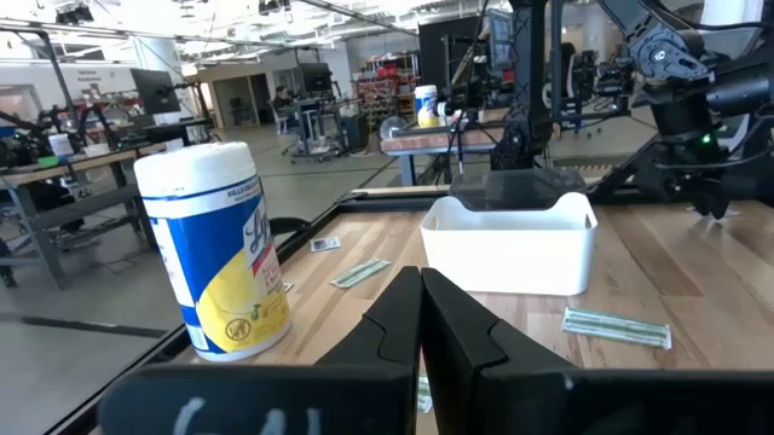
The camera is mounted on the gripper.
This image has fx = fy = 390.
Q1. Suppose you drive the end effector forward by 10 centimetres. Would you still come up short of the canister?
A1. yes

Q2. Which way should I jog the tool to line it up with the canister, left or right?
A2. left

